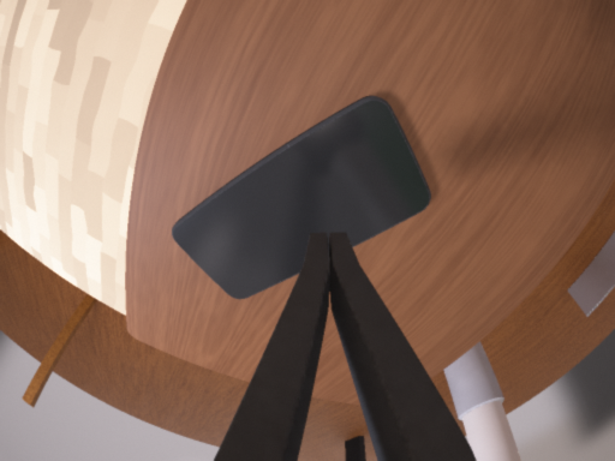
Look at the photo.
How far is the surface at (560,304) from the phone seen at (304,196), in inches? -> Around 90 in, point to point.
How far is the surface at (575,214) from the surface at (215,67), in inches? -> Around 12 in, point to point.
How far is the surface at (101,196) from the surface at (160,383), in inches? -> Around 98 in, point to point.
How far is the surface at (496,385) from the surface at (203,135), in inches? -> Around 21 in, point to point.
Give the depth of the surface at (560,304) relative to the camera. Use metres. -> It's about 1.35 m away.
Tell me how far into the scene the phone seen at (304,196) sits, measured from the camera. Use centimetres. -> About 15 cm from the camera.
